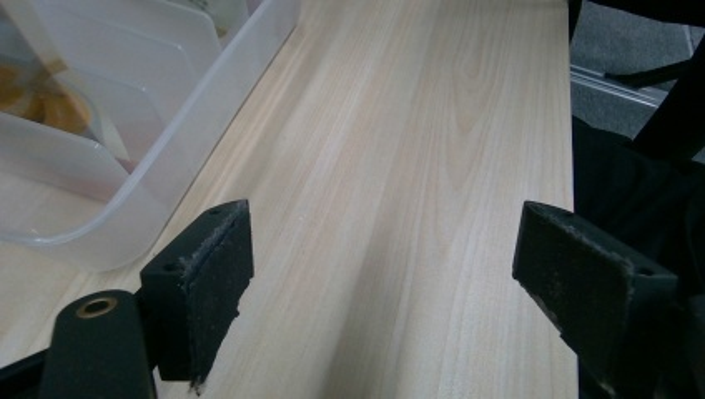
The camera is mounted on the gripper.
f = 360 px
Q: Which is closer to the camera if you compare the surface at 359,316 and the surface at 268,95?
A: the surface at 359,316
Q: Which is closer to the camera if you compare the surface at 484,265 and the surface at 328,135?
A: the surface at 484,265
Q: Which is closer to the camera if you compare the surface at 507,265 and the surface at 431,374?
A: the surface at 431,374
